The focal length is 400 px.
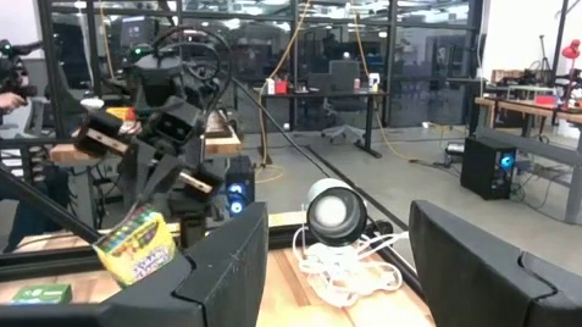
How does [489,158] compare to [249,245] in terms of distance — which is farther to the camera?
[489,158]

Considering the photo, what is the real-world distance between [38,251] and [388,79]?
4.872 meters

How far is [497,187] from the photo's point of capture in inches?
133.24

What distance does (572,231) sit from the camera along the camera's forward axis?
285.7cm

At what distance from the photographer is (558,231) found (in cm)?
285.8

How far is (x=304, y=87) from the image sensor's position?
181.22 inches

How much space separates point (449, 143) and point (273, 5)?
9.013 ft

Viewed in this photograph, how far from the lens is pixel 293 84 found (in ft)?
15.162

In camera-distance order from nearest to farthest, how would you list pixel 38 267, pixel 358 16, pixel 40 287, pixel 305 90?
pixel 40 287, pixel 38 267, pixel 305 90, pixel 358 16

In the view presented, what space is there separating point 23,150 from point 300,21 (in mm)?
3682

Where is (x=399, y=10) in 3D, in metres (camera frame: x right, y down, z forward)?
(1.411, -1.986, 5.053)

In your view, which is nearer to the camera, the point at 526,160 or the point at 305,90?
the point at 526,160

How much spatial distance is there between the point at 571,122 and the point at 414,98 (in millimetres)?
2511

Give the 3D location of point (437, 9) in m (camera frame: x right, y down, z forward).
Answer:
(1.930, -2.033, 5.100)

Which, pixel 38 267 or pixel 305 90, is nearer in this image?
pixel 38 267

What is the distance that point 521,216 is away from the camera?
3119 mm

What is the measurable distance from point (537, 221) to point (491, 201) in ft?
1.426

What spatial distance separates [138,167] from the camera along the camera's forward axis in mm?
494

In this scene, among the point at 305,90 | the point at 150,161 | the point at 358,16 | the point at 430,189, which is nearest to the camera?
the point at 150,161

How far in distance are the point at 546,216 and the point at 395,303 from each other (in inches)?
122.16

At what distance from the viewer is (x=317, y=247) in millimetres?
804

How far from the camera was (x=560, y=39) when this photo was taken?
3.411 m

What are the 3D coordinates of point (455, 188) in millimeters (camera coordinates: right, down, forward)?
(1574, 237, 3729)
